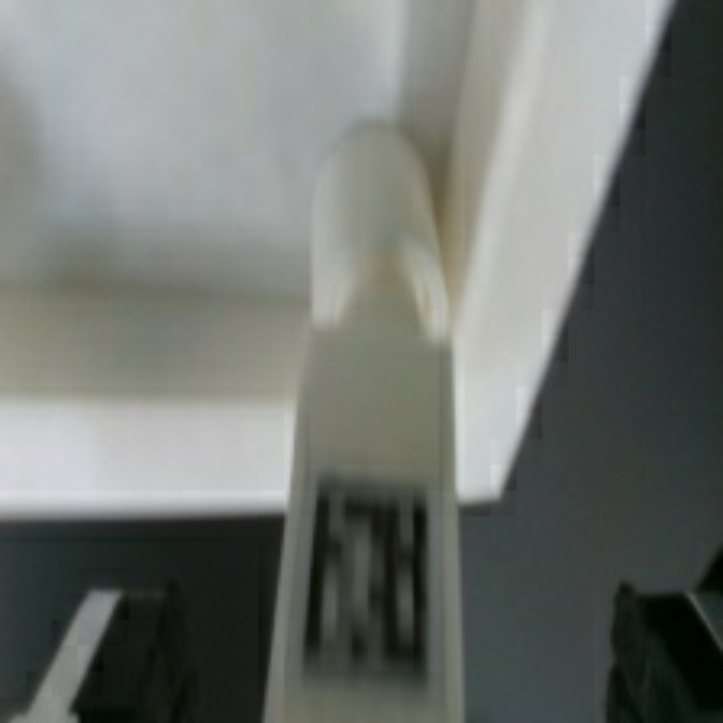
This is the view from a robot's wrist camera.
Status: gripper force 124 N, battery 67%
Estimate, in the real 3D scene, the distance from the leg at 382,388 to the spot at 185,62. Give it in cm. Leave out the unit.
6.7
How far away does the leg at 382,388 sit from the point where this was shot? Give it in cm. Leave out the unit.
10.1
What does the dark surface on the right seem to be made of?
Unclear; it's just smooth and dark grey
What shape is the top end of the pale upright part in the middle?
It is rounded, like a cylinder.
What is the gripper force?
124 N
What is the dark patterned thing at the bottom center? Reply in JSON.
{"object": "black and white printed marker"}
